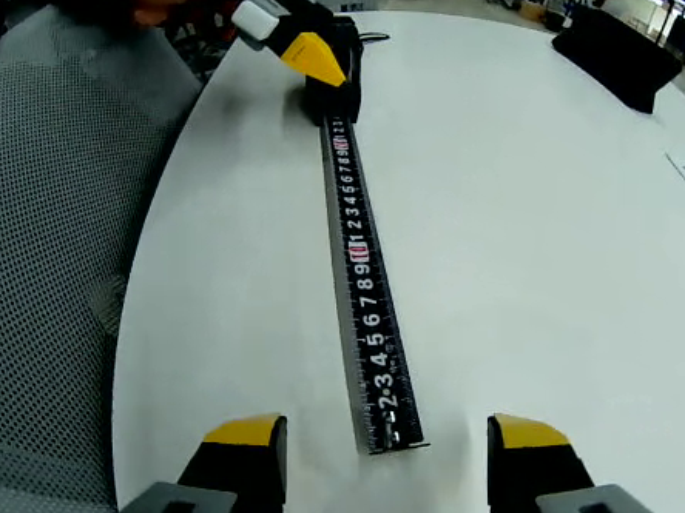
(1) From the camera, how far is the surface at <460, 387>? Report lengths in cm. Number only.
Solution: 14.2
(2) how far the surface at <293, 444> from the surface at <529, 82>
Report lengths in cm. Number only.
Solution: 44.6
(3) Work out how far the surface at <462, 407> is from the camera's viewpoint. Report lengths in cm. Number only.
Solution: 13.6
